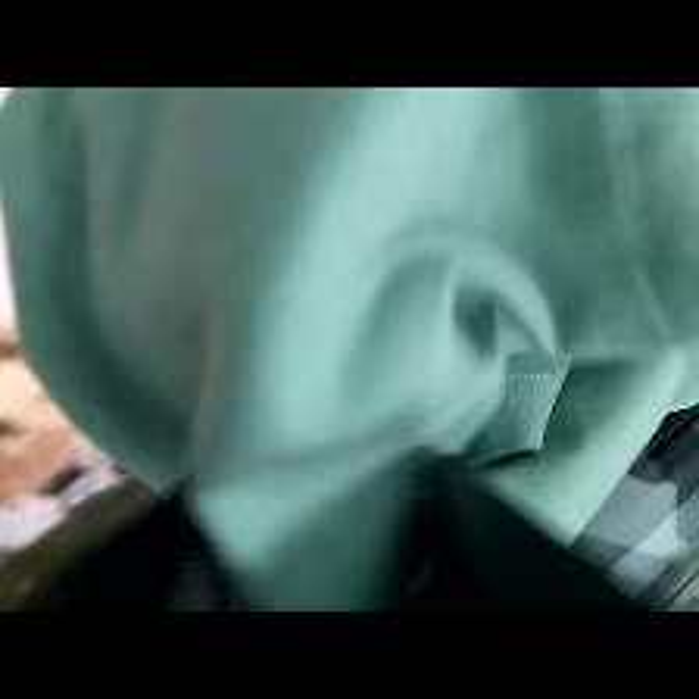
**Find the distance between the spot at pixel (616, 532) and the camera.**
41.0 centimetres or so.

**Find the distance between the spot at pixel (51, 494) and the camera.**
19.7 centimetres or so.

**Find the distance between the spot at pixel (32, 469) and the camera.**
19.1 centimetres or so.

